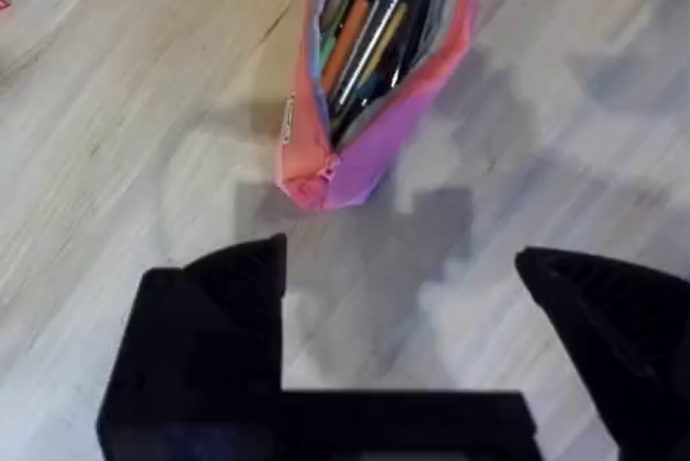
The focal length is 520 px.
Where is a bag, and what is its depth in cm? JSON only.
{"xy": [369, 119], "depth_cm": 34.0}
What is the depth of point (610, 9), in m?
0.415
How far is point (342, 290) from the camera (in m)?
0.431
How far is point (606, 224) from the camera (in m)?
0.425
